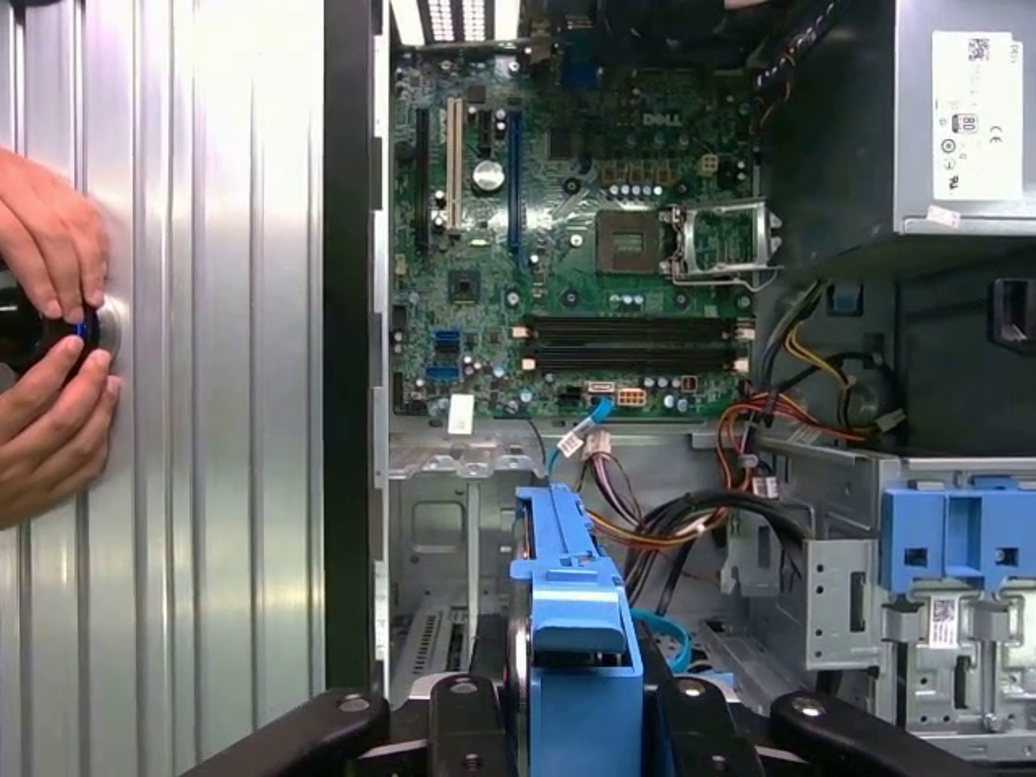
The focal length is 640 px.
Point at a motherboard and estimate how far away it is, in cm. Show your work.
Position in the image: (577, 211)
Endpoints: (574, 415), (580, 69)
Size in the image = √((580 − 574)² + (415 − 69)²) = 346 px
Physical size ≈ 23.0 cm
Distance = focal length × physical size ÷ size in the image = 640 × 23.0 ÷ 346 = 42.5 cm
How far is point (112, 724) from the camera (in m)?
0.441
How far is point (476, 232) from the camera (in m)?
0.426
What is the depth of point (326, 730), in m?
0.096
